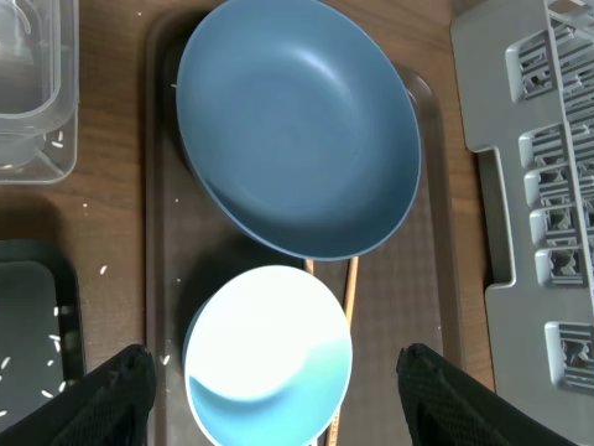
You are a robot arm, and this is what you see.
The approach depth from the fingertips to the bowl at [266, 348] is about 155 mm.
The side offset from the fingertips to the bowl at [266, 348] works out to 5 mm to the left.
